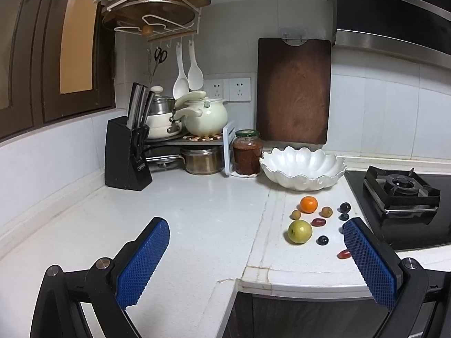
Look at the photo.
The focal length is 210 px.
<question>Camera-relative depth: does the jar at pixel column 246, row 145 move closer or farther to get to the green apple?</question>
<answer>closer</answer>
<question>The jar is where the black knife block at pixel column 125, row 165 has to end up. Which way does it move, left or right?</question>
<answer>right</answer>
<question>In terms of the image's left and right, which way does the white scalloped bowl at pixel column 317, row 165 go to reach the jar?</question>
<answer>left</answer>
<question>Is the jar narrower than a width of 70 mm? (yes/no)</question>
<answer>no</answer>
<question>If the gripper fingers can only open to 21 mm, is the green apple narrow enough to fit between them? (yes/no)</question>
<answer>no</answer>
